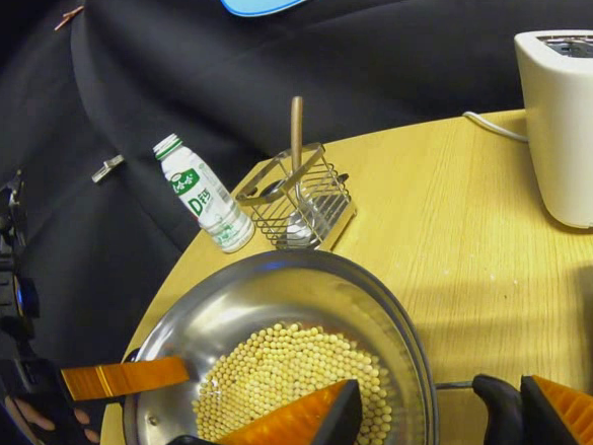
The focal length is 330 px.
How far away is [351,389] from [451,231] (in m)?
0.22

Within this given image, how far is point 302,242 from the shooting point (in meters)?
0.38

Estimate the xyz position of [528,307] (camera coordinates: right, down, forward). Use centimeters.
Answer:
(16.9, 7.4, 18.8)

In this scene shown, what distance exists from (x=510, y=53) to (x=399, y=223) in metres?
0.47

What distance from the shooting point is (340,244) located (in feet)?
1.23

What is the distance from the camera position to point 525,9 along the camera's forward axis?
0.36m

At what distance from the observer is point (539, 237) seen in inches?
9.03

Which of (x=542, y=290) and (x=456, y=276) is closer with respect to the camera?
(x=542, y=290)

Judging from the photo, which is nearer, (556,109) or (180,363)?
(556,109)

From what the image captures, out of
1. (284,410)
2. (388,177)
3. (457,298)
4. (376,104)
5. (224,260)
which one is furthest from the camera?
(376,104)

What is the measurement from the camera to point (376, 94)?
61.7cm

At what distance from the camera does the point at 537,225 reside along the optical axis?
0.788 feet

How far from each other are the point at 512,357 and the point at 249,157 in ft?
2.45

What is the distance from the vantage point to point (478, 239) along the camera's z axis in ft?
0.88

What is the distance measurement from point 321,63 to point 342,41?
68 millimetres

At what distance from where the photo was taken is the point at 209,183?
0.44 m

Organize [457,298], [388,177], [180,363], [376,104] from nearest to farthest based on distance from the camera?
[457,298]
[180,363]
[388,177]
[376,104]

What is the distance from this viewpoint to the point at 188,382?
0.900 ft

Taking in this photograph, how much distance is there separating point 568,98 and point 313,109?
58.6 centimetres

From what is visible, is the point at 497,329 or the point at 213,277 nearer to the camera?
the point at 497,329

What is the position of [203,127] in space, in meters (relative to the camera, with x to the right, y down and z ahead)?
(-0.260, -0.265, 0.773)

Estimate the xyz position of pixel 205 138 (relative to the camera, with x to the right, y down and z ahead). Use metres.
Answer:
(-0.255, -0.238, 0.795)

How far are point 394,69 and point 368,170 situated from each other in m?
0.29
